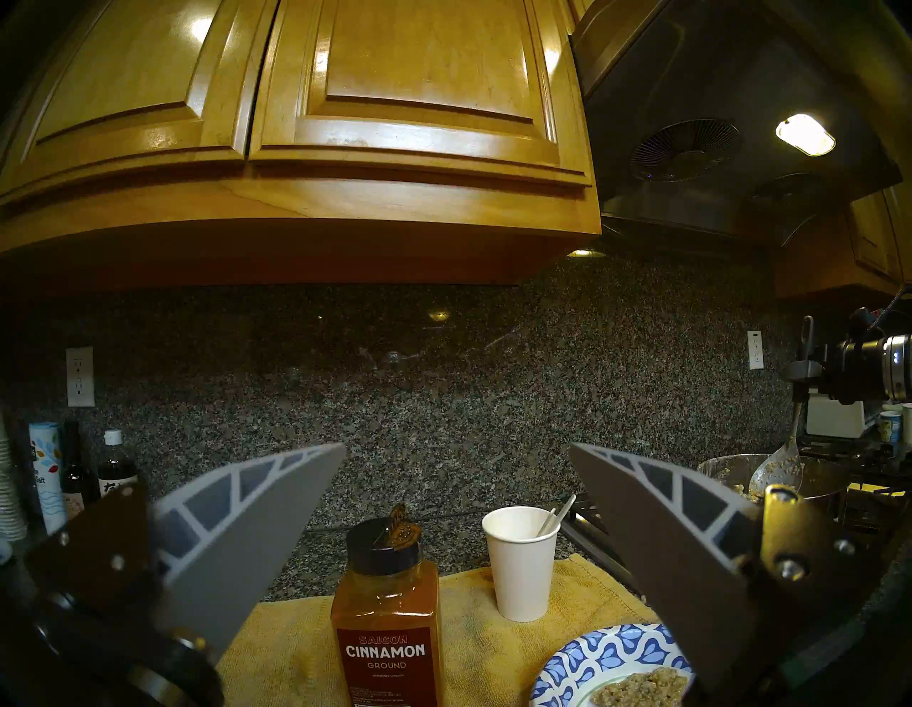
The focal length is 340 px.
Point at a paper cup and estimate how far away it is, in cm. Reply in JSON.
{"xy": [521, 556], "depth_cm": 34.2}
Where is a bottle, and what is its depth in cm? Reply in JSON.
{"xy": [384, 614], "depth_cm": 21.3}
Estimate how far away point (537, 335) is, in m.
0.723
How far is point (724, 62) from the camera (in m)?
0.332
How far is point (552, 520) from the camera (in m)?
0.383
